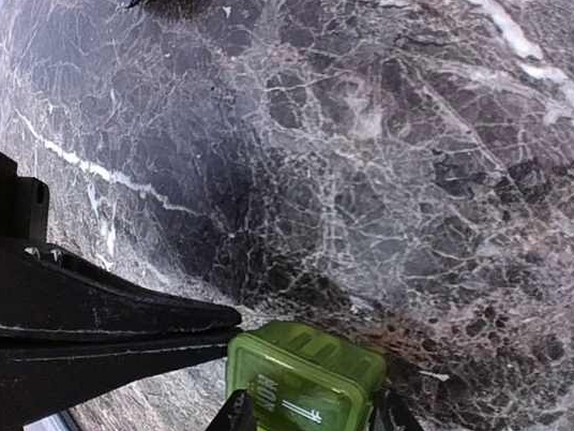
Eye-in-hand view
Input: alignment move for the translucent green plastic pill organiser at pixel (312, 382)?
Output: The move is 0.000 m left and 0.015 m up.
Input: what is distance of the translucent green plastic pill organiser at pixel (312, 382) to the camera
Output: Depth: 0.084 m.
